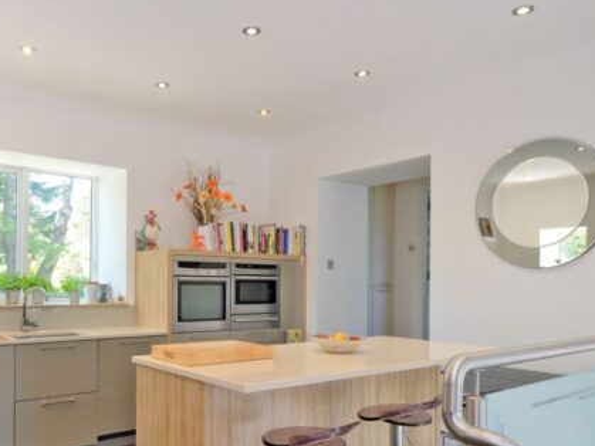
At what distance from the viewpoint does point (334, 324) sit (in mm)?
5258

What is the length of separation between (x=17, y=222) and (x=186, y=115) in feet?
5.78

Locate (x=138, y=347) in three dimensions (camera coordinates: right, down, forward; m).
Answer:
(-1.28, 1.00, 3.94)

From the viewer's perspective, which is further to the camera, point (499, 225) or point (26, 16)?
point (499, 225)

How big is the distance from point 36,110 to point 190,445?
319 centimetres

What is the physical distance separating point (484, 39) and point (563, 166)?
0.95 metres

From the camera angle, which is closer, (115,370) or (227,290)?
(115,370)

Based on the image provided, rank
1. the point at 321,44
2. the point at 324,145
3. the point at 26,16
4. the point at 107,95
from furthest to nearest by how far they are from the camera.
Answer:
1. the point at 324,145
2. the point at 107,95
3. the point at 321,44
4. the point at 26,16

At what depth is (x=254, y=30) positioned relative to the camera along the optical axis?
3216 mm

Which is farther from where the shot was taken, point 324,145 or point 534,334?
point 324,145

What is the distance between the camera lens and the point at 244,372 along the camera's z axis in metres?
1.97

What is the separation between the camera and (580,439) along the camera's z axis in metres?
1.83

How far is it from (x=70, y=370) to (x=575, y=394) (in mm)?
3093

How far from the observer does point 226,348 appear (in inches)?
90.0

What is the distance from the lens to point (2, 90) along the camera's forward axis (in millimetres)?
3828

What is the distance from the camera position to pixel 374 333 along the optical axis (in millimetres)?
5914

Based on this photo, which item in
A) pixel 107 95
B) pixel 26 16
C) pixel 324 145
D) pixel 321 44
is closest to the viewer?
pixel 26 16

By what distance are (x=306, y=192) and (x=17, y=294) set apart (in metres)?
2.86

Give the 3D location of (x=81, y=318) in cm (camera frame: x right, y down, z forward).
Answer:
(-183, 81, 412)

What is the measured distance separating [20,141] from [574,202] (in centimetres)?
394

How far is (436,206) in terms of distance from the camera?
167 inches

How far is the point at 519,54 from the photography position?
3835 millimetres

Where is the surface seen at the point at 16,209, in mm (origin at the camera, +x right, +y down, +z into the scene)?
(-2420, -120, 4179)
